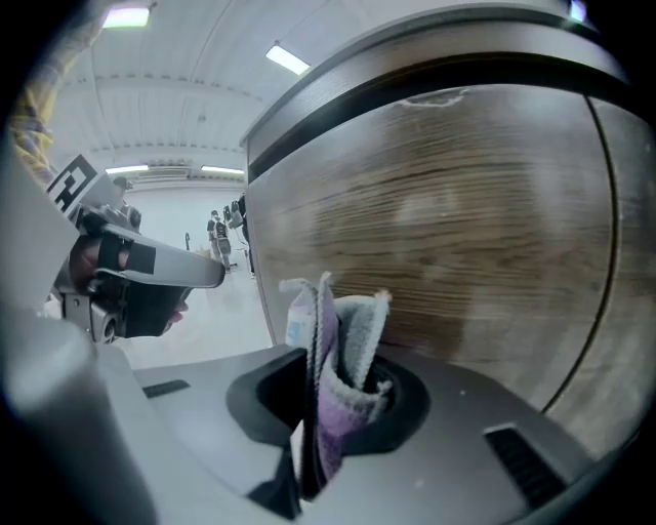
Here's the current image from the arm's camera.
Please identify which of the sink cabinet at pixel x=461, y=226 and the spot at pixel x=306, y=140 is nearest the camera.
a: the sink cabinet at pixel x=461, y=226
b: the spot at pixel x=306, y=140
a
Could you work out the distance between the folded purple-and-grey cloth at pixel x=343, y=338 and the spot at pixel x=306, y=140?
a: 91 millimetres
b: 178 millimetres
b
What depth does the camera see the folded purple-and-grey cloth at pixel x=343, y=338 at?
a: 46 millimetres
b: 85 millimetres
b
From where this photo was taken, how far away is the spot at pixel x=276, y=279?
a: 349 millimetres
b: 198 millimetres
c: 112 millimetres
b
